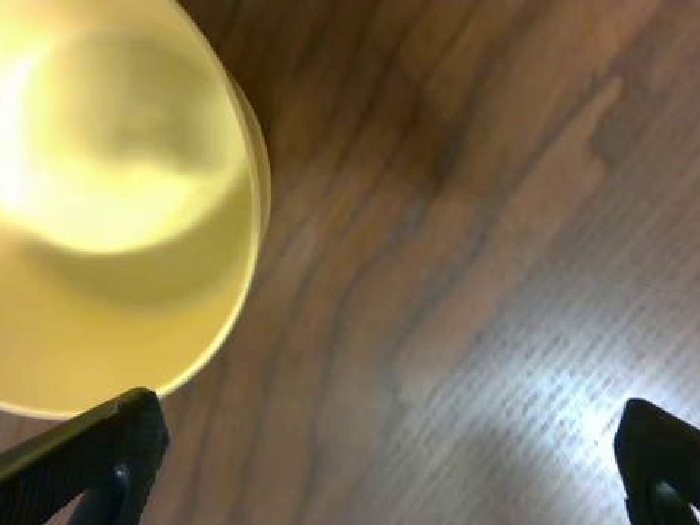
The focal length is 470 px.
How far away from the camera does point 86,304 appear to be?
0.169 m

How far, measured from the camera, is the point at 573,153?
14.1cm

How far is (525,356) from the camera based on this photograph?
0.520 ft

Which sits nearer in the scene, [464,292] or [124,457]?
[124,457]

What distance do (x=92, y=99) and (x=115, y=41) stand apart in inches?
0.79

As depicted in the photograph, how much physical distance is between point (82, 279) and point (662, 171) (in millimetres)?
195

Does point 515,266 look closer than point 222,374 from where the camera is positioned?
Yes

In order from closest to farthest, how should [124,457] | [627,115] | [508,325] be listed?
[124,457] → [627,115] → [508,325]

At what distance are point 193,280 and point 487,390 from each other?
0.109 metres

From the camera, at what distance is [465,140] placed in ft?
0.477

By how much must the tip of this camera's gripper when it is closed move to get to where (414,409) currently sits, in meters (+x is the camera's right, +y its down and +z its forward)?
(0.017, 0.018, 0.074)

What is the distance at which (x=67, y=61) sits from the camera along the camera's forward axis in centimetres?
15.6

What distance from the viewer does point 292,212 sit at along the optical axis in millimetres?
158

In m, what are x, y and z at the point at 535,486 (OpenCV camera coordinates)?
(0.069, 0.083, 0.170)

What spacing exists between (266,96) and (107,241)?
0.075 m

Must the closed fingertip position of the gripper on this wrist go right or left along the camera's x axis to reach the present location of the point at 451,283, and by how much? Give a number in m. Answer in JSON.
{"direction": "right", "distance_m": 0.027}

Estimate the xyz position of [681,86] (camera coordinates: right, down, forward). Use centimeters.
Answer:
(9.9, -5.2, 13.3)

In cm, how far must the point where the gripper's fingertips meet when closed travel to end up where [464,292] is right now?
7.4

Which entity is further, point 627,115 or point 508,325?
point 508,325

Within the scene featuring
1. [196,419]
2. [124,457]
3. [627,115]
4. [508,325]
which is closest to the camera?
[124,457]

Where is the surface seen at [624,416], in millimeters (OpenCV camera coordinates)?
(54, 30, 89)

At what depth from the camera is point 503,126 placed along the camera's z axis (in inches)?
5.61

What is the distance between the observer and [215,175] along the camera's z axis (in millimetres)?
159

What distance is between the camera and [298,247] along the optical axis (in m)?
0.161

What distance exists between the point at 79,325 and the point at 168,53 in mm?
93

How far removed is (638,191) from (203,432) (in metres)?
0.175

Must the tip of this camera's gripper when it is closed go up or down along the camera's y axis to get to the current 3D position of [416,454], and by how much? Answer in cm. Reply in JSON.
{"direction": "down", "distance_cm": 3.6}
